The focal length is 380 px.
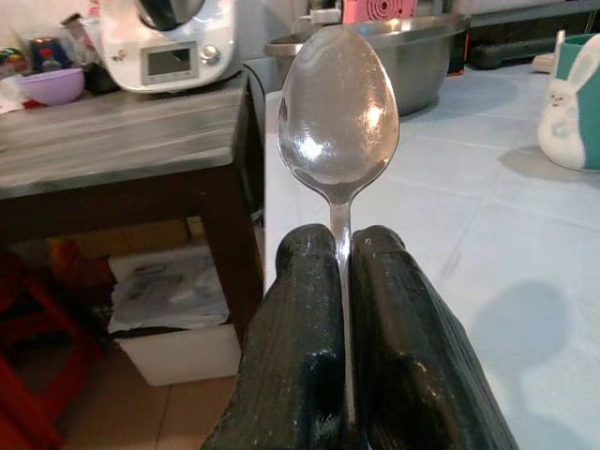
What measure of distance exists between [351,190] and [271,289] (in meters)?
0.054

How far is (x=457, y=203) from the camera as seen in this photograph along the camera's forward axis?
0.281 meters

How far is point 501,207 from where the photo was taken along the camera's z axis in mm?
270

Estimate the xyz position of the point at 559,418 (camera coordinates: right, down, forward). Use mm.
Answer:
(95, 73, 140)

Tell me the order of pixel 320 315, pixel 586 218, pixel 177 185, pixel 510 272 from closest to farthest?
1. pixel 320 315
2. pixel 510 272
3. pixel 586 218
4. pixel 177 185

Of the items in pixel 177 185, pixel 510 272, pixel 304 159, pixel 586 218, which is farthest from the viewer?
pixel 177 185

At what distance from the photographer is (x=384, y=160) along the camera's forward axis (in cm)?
11.9

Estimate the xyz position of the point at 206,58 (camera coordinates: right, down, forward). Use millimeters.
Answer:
(-189, -326, 767)

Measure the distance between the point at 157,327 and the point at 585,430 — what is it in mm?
883

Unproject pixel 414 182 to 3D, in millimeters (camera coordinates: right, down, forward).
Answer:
(97, -32, 321)

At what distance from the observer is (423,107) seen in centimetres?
49.8

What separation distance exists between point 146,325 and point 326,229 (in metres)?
0.889

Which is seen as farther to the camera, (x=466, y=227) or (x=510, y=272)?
(x=466, y=227)

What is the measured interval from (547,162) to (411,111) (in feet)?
0.655

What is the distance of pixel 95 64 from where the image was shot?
0.935m

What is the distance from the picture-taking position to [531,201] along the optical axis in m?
0.273

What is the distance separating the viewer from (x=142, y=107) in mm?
741

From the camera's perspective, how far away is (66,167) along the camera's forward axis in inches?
18.81

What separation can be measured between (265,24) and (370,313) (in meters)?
1.084

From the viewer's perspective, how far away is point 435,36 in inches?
16.75

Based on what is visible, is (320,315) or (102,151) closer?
(320,315)

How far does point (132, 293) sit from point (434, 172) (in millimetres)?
864
